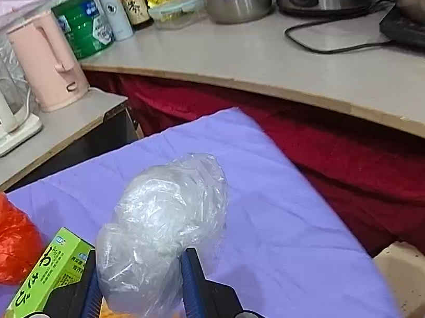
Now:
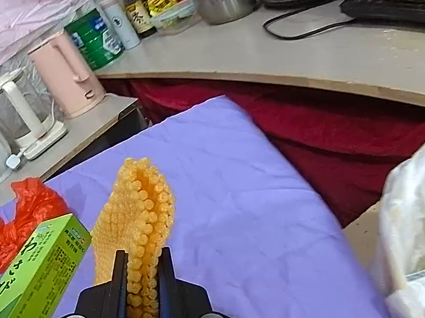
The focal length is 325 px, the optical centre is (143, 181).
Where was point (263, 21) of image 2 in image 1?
[282, 27]
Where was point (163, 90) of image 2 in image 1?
[157, 91]
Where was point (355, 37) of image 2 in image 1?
[395, 63]
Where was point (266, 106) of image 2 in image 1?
[282, 125]
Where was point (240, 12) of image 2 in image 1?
[253, 14]
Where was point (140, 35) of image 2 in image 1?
[134, 26]
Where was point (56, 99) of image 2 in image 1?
[33, 88]
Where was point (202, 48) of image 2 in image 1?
[210, 49]
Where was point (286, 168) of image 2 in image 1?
[330, 217]
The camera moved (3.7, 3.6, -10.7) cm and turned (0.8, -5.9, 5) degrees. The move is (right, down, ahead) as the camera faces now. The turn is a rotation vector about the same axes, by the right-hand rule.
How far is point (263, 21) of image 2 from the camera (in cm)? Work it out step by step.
Match in image 1: (282, 27)
Lens distortion: too large to triangulate
Estimated depth ≈ 66.9 cm
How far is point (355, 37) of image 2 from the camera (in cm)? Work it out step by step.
Match in image 1: (395, 63)
Lens distortion: too large to triangulate
Estimated depth ≈ 42.2 cm
